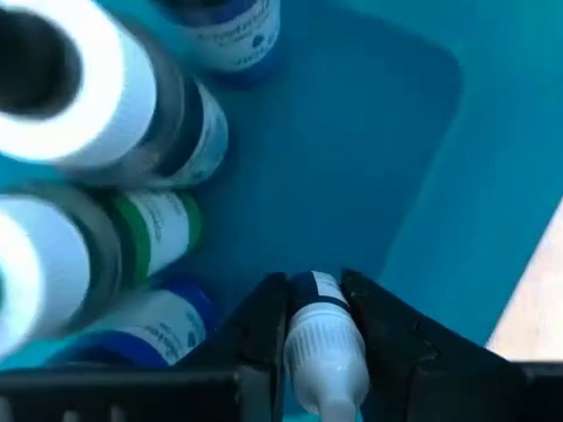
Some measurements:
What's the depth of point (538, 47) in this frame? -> Point (538, 47) sits about 14.4 centimeters away.
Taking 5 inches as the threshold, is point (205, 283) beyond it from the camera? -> Yes.
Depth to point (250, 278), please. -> 15.8 centimeters, roughly.
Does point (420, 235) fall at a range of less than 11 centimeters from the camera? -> No.
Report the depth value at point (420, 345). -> 6.4 centimeters.
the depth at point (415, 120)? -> The depth is 15.1 centimeters.
